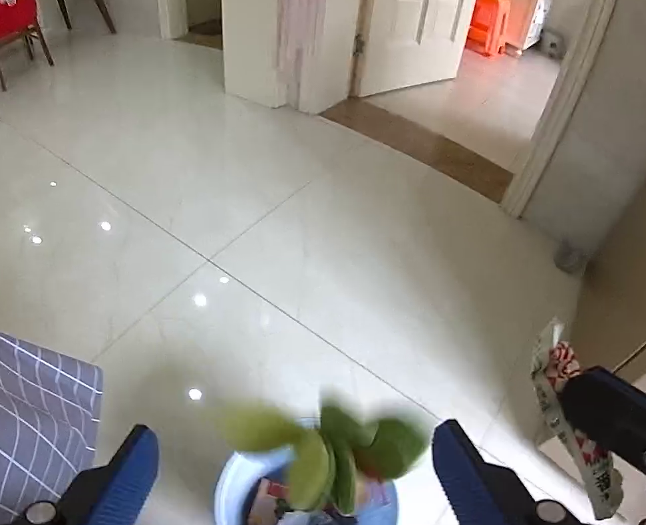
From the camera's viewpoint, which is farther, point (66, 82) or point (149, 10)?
point (149, 10)

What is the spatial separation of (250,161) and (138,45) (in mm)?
1566

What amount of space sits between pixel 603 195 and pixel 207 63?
1.78 m

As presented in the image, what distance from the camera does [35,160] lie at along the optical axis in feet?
3.99

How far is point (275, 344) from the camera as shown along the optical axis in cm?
82.4

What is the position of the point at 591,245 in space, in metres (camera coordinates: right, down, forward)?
(0.849, -0.081, 1.100)

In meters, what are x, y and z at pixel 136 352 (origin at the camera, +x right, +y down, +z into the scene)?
(-0.387, 0.180, 0.771)

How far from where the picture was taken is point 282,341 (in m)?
0.83

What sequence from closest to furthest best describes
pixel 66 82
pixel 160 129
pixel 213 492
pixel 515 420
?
pixel 213 492 → pixel 515 420 → pixel 160 129 → pixel 66 82

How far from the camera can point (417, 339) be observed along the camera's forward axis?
2.849 feet

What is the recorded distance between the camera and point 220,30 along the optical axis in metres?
2.19

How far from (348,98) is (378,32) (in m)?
0.32

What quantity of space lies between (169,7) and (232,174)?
5.233 ft

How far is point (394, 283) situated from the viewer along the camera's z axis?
968 mm

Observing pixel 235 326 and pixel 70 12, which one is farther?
pixel 70 12

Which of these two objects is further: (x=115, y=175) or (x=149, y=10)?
(x=149, y=10)

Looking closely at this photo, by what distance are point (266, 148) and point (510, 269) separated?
83.4 cm

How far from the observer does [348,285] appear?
0.95m

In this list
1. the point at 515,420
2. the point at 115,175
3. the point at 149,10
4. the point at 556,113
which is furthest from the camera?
the point at 149,10

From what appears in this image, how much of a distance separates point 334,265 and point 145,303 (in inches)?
17.78

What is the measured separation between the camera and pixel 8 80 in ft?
6.02

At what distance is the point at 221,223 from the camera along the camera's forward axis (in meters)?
1.05

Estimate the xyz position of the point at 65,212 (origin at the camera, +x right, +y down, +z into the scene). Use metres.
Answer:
(-0.753, -0.172, 1.037)
